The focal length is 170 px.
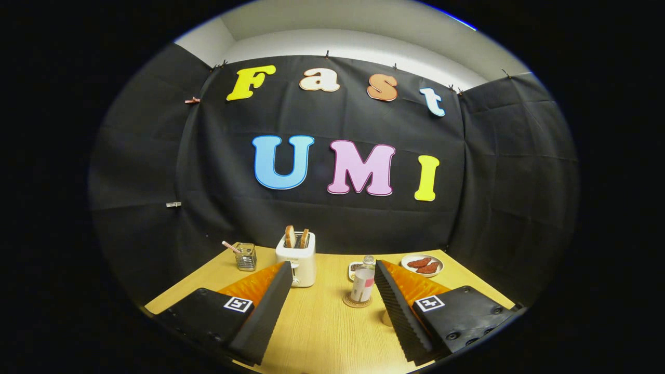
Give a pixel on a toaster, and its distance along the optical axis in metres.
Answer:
(296, 262), 0.448 metres

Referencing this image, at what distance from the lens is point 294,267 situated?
0.44 metres

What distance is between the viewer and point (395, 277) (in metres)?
0.11

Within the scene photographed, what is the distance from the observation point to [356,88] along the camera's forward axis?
0.80 m

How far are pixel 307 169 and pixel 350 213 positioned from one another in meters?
0.32

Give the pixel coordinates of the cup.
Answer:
(387, 318)

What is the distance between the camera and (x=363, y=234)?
2.853 feet

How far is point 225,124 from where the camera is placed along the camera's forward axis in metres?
0.71

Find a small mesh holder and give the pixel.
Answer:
[245, 256]

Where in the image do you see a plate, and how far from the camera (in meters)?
(422,264), 0.614 meters

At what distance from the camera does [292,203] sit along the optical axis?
80.4 cm

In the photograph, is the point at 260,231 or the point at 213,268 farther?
the point at 260,231

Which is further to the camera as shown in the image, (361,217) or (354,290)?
(361,217)

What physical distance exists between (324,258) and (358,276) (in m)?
0.35

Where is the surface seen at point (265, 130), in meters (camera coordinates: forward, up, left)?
(0.753, 0.368, 0.360)

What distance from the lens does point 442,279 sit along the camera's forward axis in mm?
503

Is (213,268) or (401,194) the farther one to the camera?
(401,194)

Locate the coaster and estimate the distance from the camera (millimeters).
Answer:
(357, 302), 402 millimeters

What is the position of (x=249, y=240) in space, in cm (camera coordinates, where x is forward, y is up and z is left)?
(77.9, -28.1, 46.1)

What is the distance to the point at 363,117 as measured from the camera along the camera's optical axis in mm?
824

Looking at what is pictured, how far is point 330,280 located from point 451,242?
0.99 metres

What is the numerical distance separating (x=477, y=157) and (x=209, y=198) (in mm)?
1708
